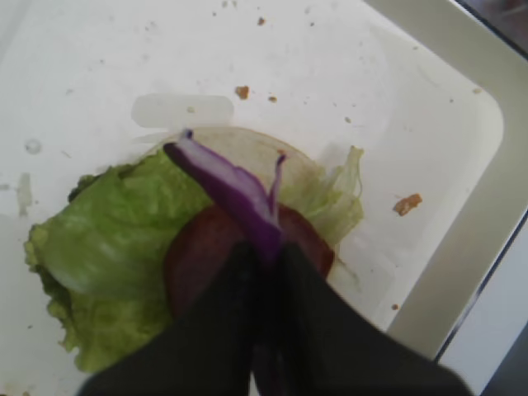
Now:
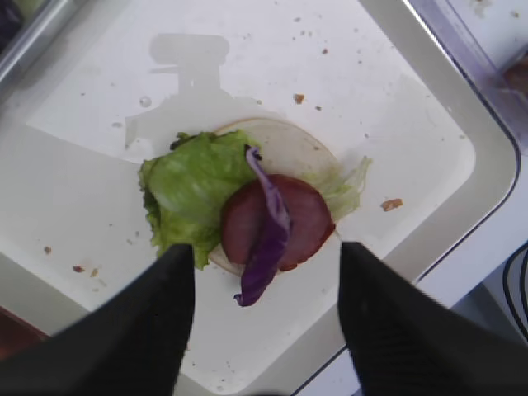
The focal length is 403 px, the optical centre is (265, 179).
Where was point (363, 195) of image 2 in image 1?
[366, 201]
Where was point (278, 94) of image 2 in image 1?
[213, 93]
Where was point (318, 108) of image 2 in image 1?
[273, 98]
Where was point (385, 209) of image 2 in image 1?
[401, 213]
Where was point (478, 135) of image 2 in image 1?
[498, 84]
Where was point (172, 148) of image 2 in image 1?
[71, 199]
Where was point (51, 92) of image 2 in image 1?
out of view
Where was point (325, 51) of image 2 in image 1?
[261, 21]
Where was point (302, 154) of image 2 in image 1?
[264, 165]
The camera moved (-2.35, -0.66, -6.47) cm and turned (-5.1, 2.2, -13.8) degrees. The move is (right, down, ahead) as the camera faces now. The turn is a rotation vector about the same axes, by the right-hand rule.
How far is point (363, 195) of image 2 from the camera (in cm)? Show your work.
Same point in image 1: (366, 201)
Lens distortion: small
Corrected for the turn = (366, 201) rotated by (5.1, -2.2, 13.8) degrees = (346, 187)
Parallax in x = 346 - 363 = -17 px
Pixels from centre = 346 - 265 = 81 px
Depth = (focal length · move right - pixels from centre · move ahead) / parallax = (403 · (-2.35) - 81 · (-6.47)) / (-17) = (-947.05 - (-524.07)) / (-17) = -422.98 / (-17) = 24.9 cm
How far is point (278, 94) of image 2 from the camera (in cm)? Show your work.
Same point in image 1: (213, 93)
Lens distortion: small
Corrected for the turn = (213, 93) rotated by (5.1, -2.2, 13.8) degrees = (223, 42)
Parallax in x = 223 - 278 = -55 px
Pixels from centre = 223 - 265 = -42 px
Depth = (focal length · move right - pixels from centre · move ahead) / parallax = (403 · (-2.35) - (-42) · (-6.47)) / (-55) = (-947.05 - 271.74) / (-55) = -1218.79 / (-55) = 22.2 cm
